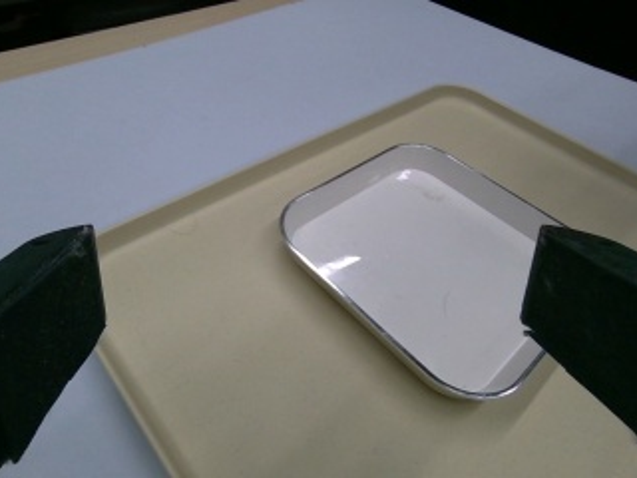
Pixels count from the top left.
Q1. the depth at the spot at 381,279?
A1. 10.0 in

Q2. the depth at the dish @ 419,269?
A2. 10.4 in

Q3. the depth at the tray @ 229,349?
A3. 8.3 in

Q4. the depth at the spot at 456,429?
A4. 8.0 in

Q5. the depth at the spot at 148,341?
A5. 8.1 in

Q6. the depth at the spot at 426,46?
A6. 19.6 in

